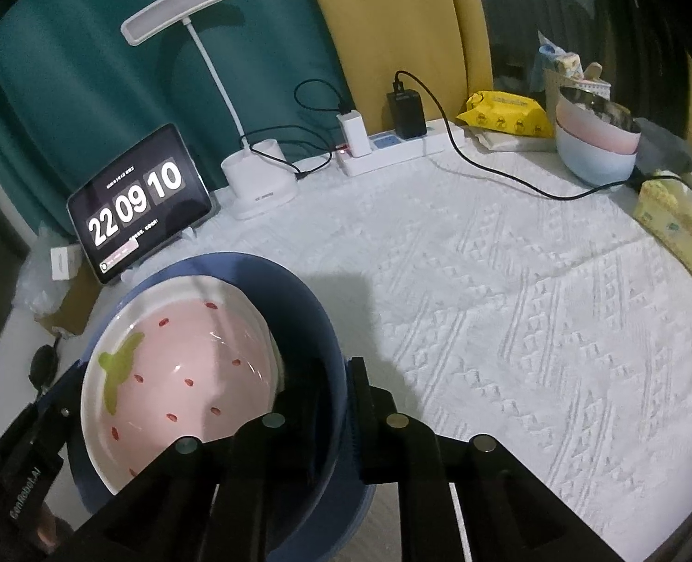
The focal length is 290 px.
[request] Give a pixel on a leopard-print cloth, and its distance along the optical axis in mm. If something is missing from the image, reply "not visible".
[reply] not visible
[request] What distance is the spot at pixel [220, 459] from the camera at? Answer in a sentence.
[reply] The depth of the spot at pixel [220, 459] is 63 mm.
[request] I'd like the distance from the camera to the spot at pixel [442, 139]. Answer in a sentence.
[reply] Relative to the camera, the spot at pixel [442, 139] sits at a depth of 346 mm.
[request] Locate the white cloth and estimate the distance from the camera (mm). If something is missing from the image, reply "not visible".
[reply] [499, 312], 188 mm
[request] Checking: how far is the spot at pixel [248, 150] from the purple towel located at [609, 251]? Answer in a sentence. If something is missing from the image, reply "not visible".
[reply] not visible
